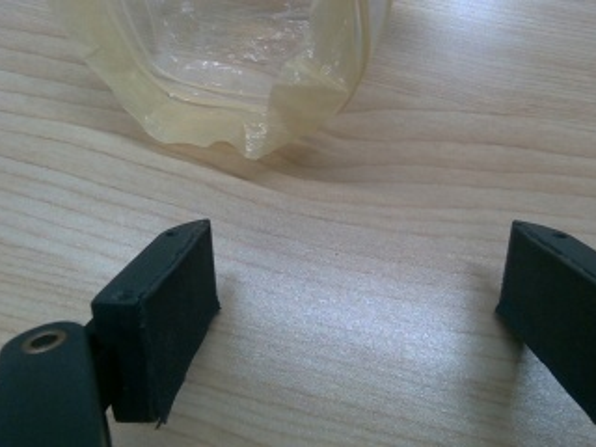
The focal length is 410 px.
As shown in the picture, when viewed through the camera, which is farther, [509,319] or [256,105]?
[256,105]

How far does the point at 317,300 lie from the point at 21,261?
8.3cm

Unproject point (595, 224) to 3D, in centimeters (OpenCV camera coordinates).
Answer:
(8.6, 0.0, 11.1)

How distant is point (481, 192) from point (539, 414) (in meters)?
0.06

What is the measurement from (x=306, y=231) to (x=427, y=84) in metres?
0.07

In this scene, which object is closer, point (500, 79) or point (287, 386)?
point (287, 386)

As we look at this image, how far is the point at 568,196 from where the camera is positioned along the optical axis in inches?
4.56

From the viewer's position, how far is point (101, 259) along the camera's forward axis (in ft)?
0.38

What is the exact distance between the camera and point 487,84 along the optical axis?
14.0 centimetres

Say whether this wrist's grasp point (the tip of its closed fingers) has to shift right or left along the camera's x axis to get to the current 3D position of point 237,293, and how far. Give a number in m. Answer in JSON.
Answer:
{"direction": "left", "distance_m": 0.032}

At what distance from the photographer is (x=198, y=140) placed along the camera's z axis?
13.3 cm

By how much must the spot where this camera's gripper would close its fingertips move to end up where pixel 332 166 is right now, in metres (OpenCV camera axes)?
(-0.005, -0.024, 0.014)

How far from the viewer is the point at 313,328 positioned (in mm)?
102

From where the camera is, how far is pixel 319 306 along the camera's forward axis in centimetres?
10.5

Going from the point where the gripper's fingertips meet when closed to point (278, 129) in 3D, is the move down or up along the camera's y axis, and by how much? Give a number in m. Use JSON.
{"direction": "up", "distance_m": 0.036}

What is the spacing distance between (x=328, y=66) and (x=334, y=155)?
0.03 m

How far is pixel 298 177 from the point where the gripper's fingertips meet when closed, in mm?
29

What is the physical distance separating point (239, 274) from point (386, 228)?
43mm

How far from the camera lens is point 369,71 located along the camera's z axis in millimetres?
145

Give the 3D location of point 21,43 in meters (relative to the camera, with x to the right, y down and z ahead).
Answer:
(-0.107, -0.070, 0.162)

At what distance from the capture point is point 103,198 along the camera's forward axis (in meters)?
0.12

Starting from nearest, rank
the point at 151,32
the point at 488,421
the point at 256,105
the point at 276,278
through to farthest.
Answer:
1. the point at 488,421
2. the point at 276,278
3. the point at 256,105
4. the point at 151,32

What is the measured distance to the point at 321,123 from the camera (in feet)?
0.42

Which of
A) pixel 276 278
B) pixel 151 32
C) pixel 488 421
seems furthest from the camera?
pixel 151 32

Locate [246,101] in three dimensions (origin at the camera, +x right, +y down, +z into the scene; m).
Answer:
(-0.017, -0.042, 0.141)

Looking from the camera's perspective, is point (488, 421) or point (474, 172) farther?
point (474, 172)
